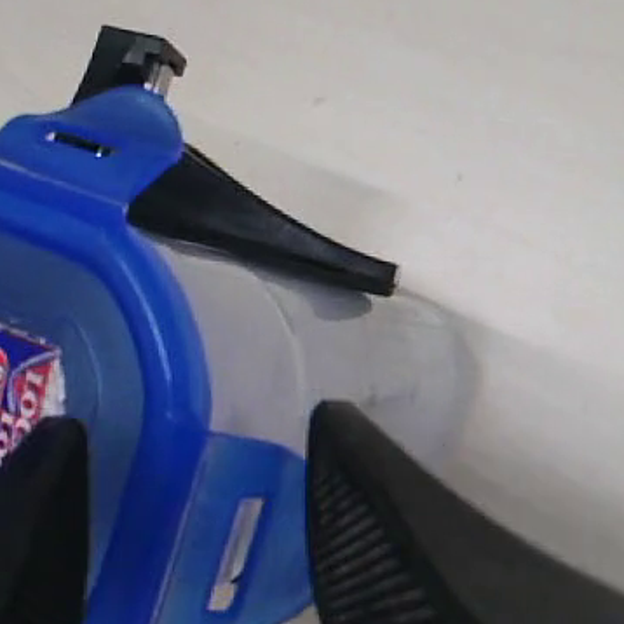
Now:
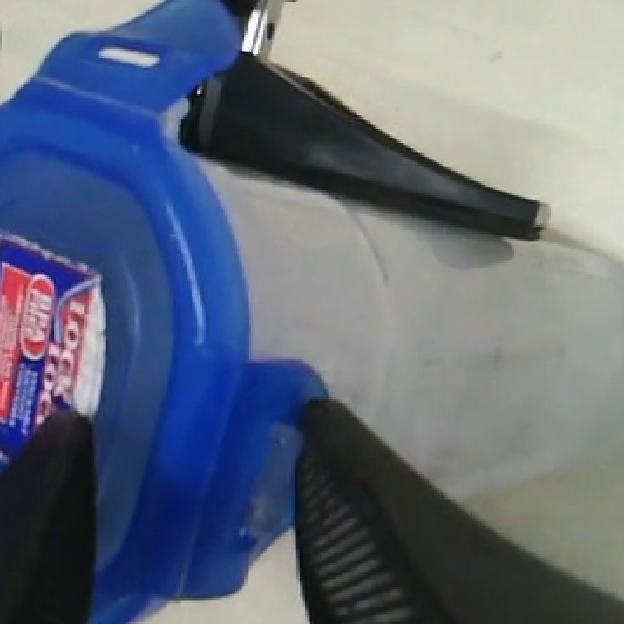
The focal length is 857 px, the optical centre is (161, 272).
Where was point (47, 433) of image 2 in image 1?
on the gripper
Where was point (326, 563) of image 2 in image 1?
on the gripper
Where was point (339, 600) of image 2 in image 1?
on the gripper
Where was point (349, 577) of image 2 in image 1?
on the gripper
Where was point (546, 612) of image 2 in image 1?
on the gripper
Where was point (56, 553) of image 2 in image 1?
on the gripper
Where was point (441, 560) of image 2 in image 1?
on the gripper
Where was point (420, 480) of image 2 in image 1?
on the gripper
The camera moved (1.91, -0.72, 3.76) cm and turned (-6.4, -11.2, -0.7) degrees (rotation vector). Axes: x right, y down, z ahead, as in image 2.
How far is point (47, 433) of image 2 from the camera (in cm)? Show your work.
Match in image 1: it moves with the camera, so can't triangulate
Estimated depth ≈ 10.6 cm
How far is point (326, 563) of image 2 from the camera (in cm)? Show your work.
Match in image 1: it moves with the camera, so can't triangulate
Estimated depth ≈ 10.0 cm
